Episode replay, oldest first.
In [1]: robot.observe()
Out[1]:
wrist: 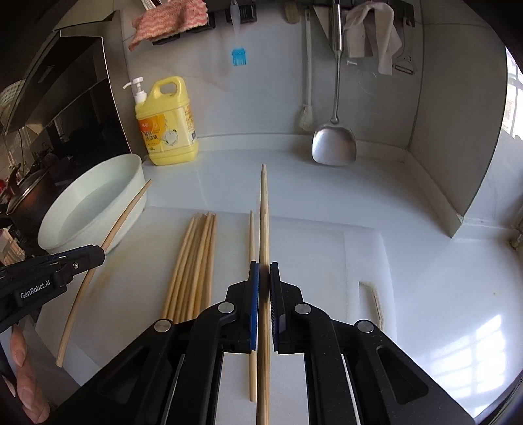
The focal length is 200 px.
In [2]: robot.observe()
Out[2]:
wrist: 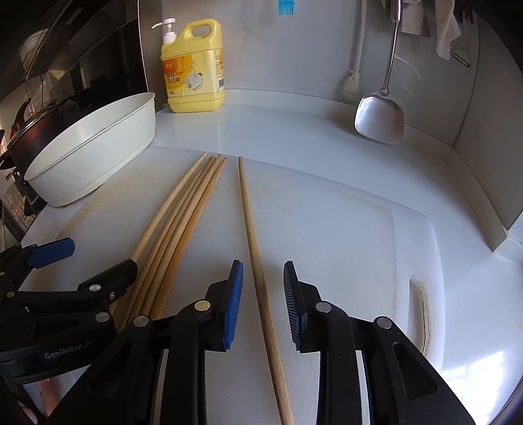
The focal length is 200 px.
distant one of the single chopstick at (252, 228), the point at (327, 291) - the single chopstick at (252, 228)
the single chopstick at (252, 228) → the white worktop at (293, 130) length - 22.4 centimeters
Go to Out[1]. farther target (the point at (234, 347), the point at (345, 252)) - the point at (345, 252)
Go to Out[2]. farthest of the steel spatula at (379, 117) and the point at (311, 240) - the steel spatula at (379, 117)
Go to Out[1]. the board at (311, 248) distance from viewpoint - 24.5 centimeters
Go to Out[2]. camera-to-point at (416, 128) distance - 30.6 centimeters
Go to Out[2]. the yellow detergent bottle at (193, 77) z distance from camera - 31.8 centimeters
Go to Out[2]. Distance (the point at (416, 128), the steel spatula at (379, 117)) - 14.3 centimeters
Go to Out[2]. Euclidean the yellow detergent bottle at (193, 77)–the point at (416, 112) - 47.8 centimeters
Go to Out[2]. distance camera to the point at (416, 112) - 28.4 centimeters
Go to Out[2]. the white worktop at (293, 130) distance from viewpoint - 30.4 centimeters
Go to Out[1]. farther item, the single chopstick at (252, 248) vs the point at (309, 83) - the point at (309, 83)
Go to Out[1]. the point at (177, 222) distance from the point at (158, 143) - 25.6 centimeters
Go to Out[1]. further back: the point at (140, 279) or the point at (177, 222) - the point at (177, 222)
